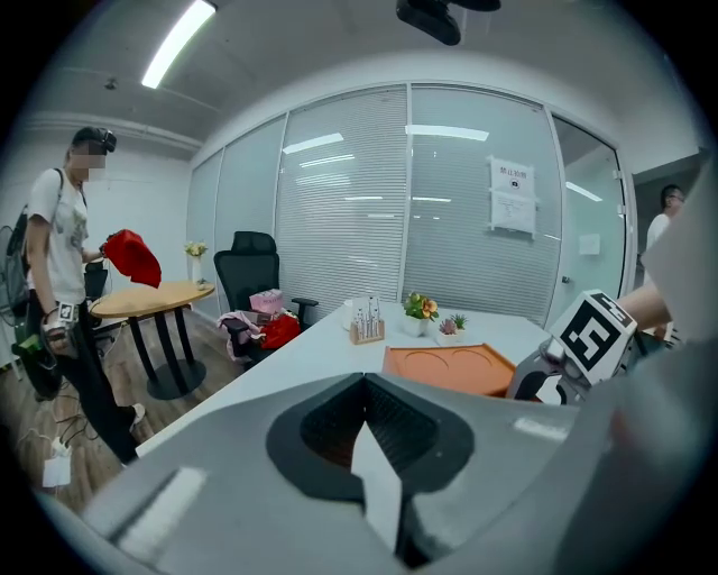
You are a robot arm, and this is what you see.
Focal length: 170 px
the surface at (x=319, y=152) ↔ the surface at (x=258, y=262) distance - 95 cm.
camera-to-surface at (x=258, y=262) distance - 113 cm.
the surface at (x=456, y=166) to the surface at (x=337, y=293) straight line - 116 cm.
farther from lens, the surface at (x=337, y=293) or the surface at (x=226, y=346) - The surface at (x=226, y=346).
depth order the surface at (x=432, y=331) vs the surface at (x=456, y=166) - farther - The surface at (x=456, y=166).
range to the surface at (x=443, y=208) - 91 cm.
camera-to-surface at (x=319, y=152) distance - 105 cm.
